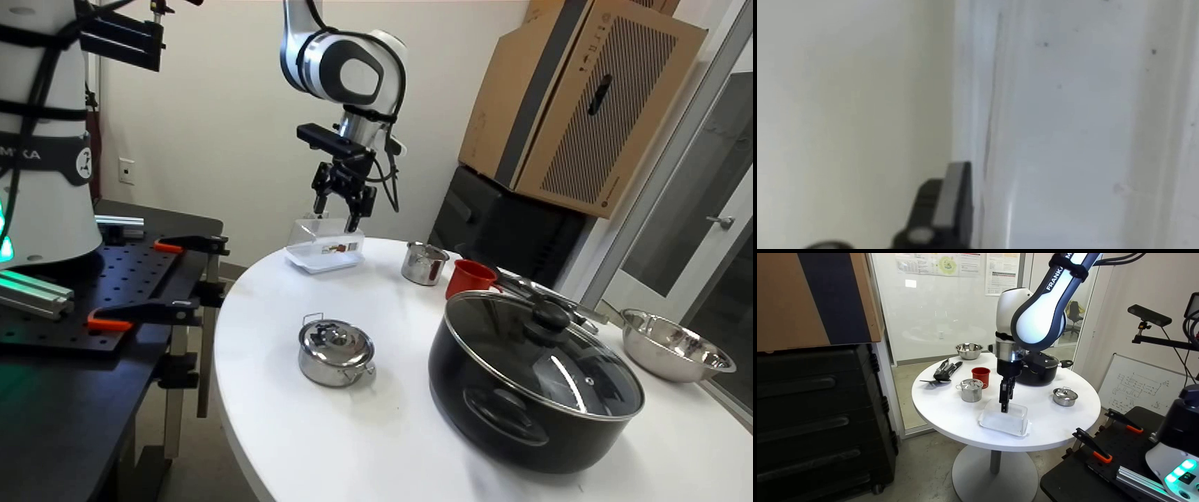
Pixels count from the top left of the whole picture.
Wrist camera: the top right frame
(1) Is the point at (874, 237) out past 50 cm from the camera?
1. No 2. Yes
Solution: 1.
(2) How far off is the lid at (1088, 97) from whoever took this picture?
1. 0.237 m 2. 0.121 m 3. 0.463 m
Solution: 1.
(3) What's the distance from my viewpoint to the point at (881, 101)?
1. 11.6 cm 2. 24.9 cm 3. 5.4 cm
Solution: 2.
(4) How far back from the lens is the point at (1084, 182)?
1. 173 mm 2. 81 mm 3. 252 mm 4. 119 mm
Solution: 3.
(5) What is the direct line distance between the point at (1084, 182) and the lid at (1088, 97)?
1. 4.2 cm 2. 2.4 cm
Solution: 1.
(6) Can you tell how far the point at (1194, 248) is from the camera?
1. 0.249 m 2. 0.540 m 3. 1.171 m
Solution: 1.
